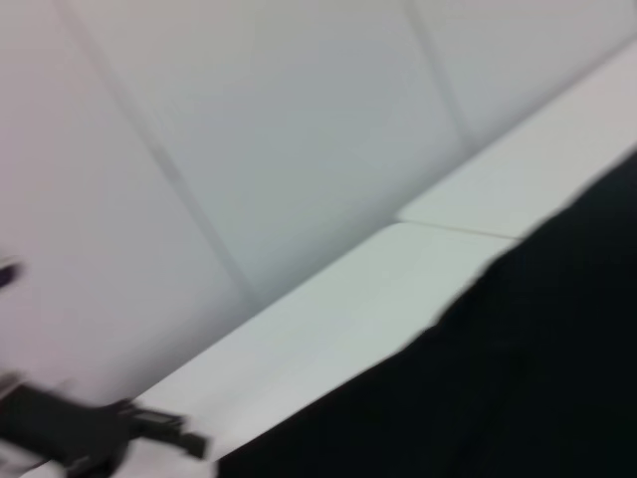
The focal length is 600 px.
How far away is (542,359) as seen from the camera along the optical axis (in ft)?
1.39

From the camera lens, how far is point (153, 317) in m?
0.75

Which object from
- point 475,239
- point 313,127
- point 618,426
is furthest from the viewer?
point 313,127

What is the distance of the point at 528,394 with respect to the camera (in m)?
0.40

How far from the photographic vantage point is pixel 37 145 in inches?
26.07

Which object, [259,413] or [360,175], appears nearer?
[259,413]

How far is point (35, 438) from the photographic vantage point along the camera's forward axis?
42.7cm

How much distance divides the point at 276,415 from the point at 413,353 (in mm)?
133

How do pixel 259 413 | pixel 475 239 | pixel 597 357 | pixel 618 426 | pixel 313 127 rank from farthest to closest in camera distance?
pixel 313 127, pixel 475 239, pixel 259 413, pixel 597 357, pixel 618 426

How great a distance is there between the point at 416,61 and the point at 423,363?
1.635 feet

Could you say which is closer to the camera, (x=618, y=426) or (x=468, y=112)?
(x=618, y=426)

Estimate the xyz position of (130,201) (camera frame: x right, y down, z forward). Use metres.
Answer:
(-0.228, -0.047, 0.714)

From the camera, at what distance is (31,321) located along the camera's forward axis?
697 mm

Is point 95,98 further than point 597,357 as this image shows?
Yes

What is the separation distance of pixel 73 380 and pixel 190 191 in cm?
26.5

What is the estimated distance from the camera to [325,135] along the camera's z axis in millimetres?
800

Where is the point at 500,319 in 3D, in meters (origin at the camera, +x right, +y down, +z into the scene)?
(0.142, 0.063, 0.487)

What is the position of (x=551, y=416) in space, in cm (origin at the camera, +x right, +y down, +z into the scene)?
(14.1, 10.9, 37.8)

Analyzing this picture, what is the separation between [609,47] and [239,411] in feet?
2.66

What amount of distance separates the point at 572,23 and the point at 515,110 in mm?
162

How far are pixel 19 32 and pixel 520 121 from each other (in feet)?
2.23

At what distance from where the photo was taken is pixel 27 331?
698 mm

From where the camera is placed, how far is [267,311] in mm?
733
